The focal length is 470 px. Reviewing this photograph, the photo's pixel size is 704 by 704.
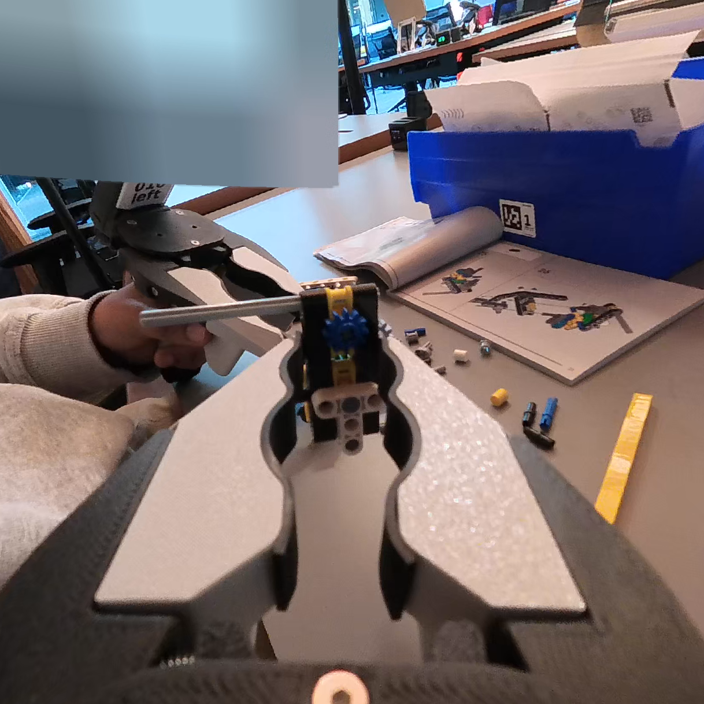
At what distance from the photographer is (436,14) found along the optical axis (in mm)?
4467

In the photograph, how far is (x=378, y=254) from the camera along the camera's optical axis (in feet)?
1.563

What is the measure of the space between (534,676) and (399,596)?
0.028m

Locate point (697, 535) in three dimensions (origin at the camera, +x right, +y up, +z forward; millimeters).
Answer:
(134, -72, 180)

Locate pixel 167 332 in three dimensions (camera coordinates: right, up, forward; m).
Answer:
(-0.126, 0.012, 0.316)

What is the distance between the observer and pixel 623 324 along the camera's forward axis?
0.299 metres

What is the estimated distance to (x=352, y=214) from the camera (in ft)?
2.170

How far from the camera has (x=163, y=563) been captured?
0.216 ft

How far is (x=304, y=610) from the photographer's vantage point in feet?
0.623

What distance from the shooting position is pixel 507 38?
99.17 inches

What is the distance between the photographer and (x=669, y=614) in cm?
6.1

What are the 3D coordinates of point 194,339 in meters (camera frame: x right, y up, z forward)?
(-0.103, 0.007, 0.301)

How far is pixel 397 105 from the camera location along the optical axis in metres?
4.604

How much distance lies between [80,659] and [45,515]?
18.2cm
